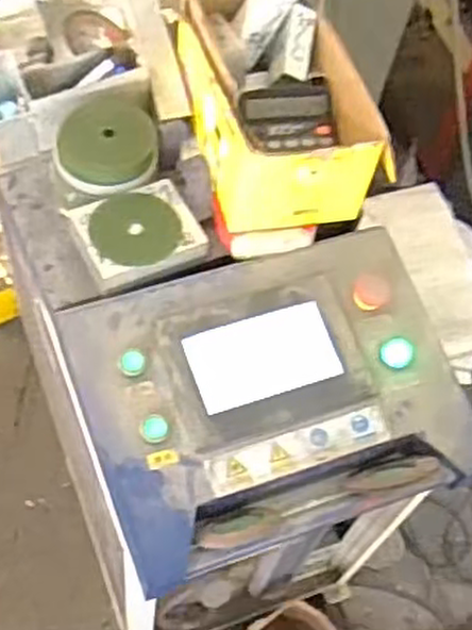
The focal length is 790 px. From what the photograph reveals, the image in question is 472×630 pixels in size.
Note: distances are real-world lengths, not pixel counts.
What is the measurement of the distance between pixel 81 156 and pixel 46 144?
64 millimetres

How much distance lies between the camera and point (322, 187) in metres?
0.868

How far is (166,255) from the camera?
0.853 m

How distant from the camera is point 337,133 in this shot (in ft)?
3.027

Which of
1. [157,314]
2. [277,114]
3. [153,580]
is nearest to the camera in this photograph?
[153,580]

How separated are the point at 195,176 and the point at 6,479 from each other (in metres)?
0.775

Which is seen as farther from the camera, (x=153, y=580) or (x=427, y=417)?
(x=427, y=417)

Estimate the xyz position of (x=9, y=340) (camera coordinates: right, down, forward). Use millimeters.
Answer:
(-447, 49, 1542)

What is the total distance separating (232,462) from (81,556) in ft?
2.253

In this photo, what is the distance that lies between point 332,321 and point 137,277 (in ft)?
0.692

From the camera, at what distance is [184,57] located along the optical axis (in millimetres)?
963

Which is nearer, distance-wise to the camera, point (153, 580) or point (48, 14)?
point (153, 580)

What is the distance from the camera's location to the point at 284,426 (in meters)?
0.809

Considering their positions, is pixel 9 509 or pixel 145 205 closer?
pixel 145 205

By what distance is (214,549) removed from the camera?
2.479ft

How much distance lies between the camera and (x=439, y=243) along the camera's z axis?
1463 mm

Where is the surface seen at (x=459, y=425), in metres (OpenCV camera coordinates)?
(0.232, 0.115, 0.837)

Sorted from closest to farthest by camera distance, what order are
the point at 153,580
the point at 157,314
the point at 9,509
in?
the point at 153,580 < the point at 157,314 < the point at 9,509

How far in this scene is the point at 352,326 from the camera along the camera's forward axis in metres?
0.856

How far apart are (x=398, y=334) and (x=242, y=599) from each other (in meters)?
0.631

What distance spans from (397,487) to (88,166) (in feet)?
1.579

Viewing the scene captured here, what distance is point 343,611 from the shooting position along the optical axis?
133.1 centimetres

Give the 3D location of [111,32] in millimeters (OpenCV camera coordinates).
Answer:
(-154, -345, 999)
